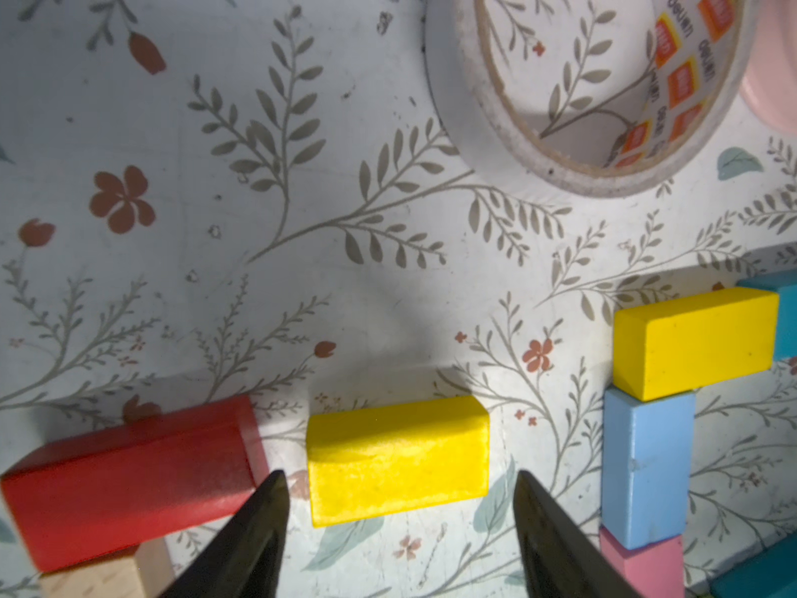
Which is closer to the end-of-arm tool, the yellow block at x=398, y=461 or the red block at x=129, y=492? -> the yellow block
